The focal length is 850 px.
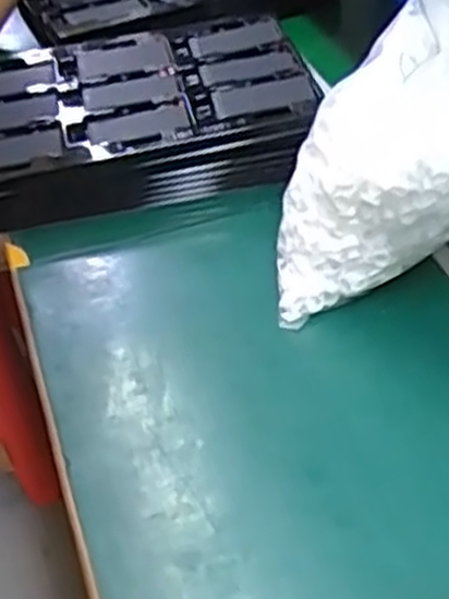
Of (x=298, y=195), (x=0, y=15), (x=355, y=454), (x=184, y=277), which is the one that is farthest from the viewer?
(x=0, y=15)

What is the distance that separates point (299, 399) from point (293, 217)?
0.408 ft

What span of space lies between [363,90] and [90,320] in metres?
0.246

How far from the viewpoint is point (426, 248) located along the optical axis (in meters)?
0.570

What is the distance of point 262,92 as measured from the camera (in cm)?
73.9

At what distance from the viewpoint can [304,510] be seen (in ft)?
1.542

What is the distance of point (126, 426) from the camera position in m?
0.530

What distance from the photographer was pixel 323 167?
545mm

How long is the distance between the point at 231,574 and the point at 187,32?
1.845ft

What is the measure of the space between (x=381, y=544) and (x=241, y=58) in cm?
49.5

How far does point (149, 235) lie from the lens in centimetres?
69.2

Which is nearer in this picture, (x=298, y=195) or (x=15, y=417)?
(x=298, y=195)

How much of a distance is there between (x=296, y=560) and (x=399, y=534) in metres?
0.057

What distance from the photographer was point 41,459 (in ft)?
4.216

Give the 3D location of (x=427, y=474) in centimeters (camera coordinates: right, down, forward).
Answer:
(12.0, 10.3, 49.2)

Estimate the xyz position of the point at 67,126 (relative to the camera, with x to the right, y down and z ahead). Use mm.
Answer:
(-131, -144, 735)

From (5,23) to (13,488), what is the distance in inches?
27.53

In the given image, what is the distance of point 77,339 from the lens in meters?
0.600

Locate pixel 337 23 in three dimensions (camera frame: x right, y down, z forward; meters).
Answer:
(0.135, -0.328, 1.030)

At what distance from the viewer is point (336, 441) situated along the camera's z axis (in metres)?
0.508

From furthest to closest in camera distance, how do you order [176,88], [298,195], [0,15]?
[0,15] > [176,88] > [298,195]

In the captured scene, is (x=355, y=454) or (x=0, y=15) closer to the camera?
(x=355, y=454)

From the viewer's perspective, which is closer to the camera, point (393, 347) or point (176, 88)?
point (393, 347)
